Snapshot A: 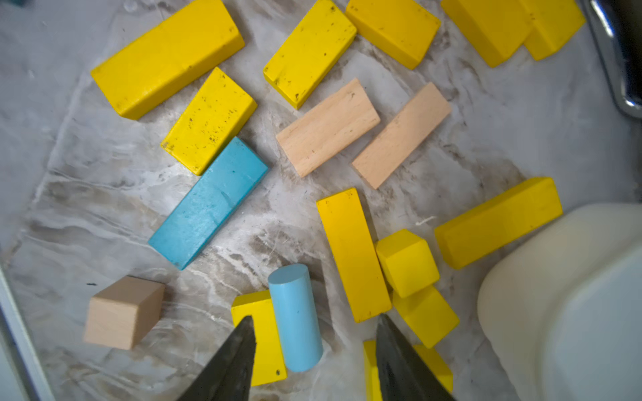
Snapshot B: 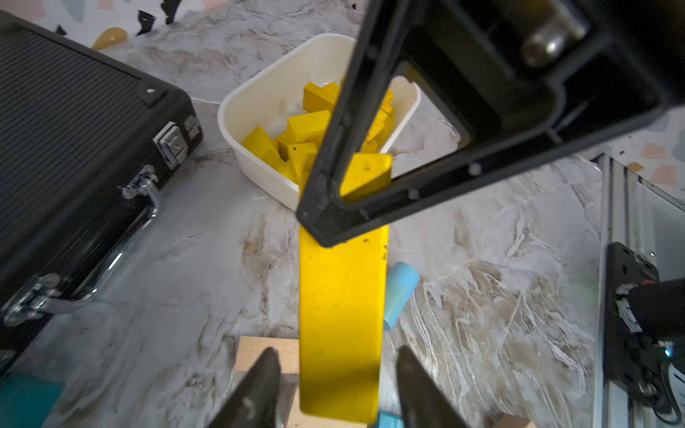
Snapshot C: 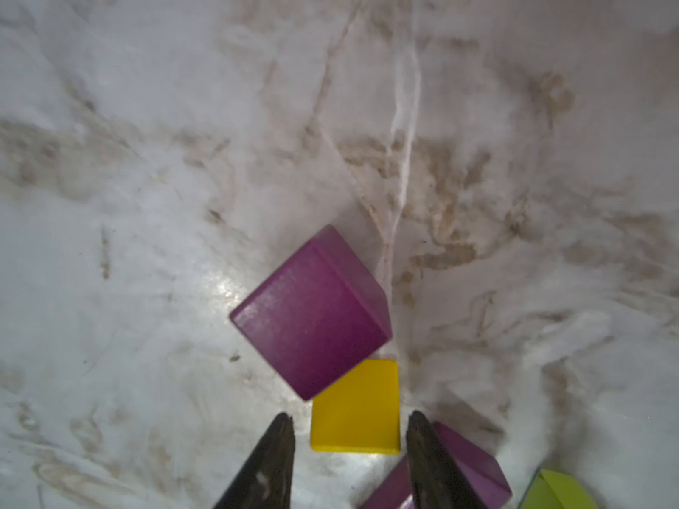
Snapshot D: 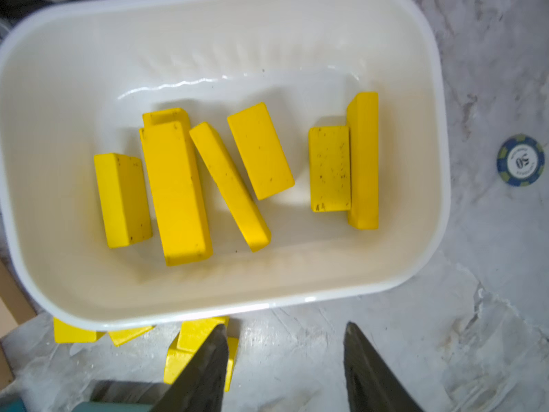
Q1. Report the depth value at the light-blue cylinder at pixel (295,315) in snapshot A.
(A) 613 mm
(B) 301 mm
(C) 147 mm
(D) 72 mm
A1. C

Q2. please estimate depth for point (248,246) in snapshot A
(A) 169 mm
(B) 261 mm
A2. A

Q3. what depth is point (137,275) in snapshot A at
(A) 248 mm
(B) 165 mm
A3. B

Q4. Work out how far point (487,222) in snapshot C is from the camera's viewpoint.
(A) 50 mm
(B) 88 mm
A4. B

